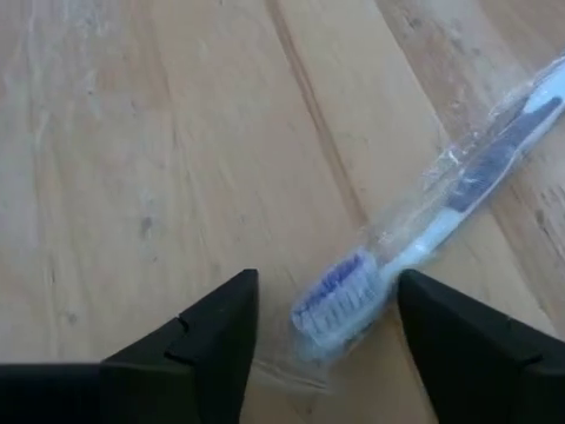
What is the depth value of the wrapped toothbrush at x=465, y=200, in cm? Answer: Depth: 11.2 cm.
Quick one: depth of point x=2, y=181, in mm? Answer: I'd estimate 109 mm.
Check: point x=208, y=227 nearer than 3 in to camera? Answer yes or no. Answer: No.
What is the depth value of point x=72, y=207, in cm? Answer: That's 10.8 cm.
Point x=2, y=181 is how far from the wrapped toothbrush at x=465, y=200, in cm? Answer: It's about 13.4 cm.
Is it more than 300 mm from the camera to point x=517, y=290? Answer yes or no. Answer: No.
